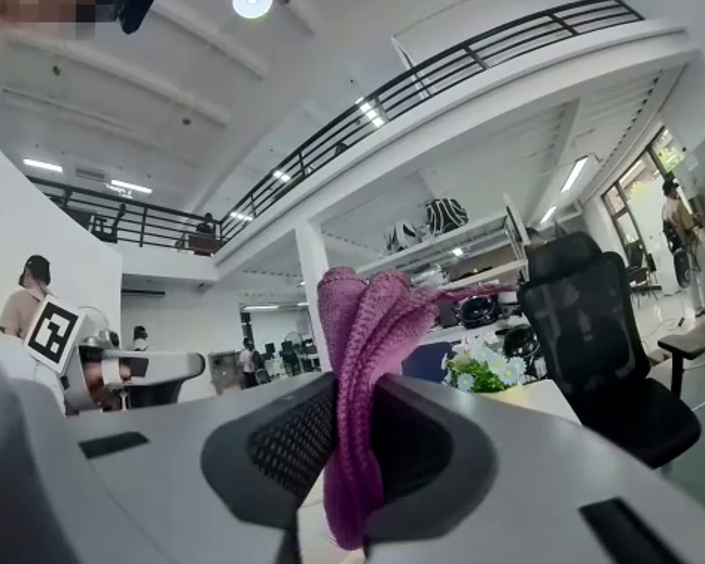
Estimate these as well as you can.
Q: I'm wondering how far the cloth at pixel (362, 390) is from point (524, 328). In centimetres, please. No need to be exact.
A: ~202 cm.
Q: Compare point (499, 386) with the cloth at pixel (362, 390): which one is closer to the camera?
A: The cloth at pixel (362, 390).
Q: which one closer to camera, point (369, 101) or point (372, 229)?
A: Point (369, 101).
